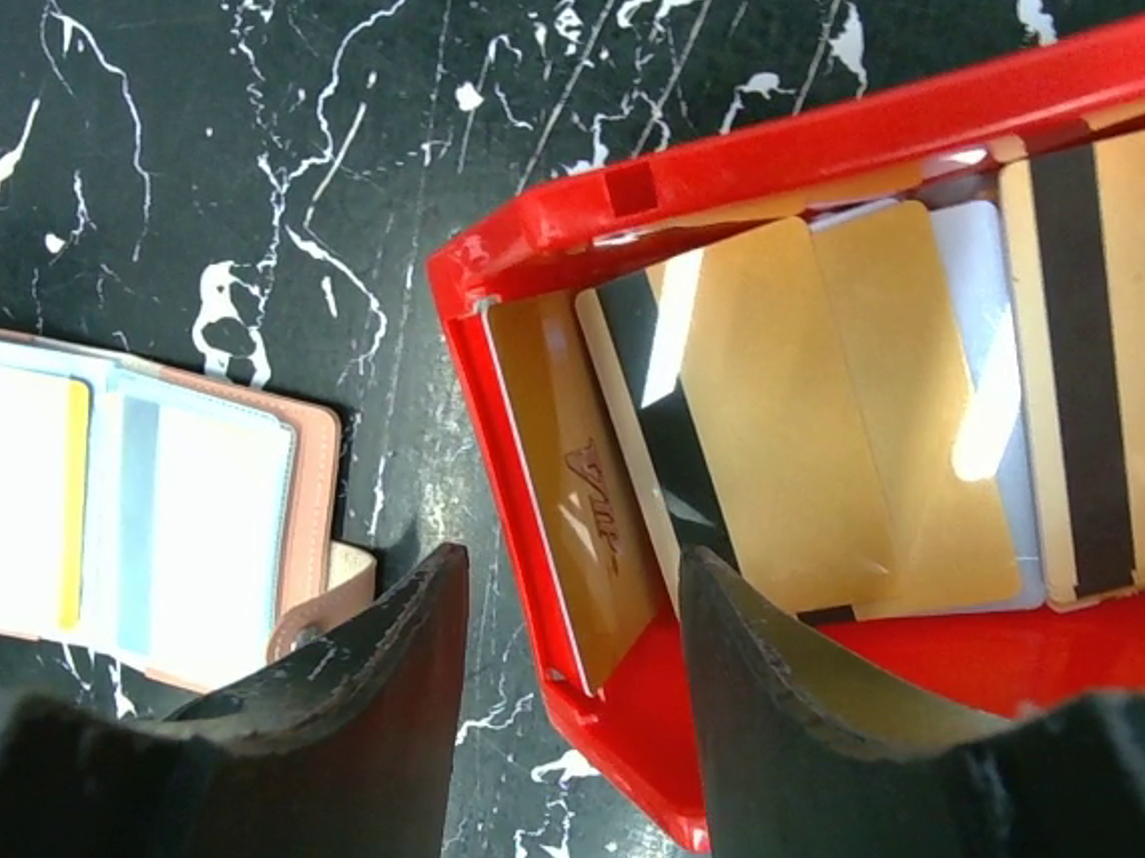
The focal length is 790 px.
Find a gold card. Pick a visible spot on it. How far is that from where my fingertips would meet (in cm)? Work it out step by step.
Where the fingertips would meet: at (576, 568), depth ≈ 14.9 cm
Gold card: at (606, 576), depth ≈ 18.5 cm
Ahead = object depth - fingertip depth = 18.5 - 14.9 = 3.6 cm
Right of the fingertips ≈ 0.7 cm
Down from the fingertips ≈ 0.7 cm
Straight-line distance = √(ahead² + right² + down²) = √(3.6² + 0.7² + 0.7²) = 3.7 cm
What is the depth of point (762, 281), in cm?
16.4
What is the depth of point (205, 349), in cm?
22.9
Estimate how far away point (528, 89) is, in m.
0.192
